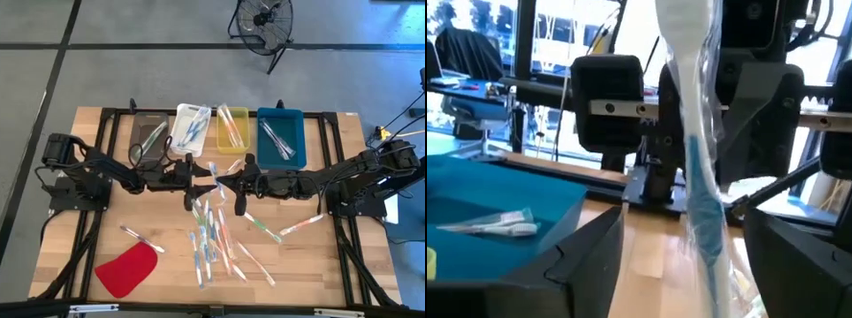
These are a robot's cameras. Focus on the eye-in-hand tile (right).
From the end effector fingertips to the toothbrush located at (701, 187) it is 0.7 in.
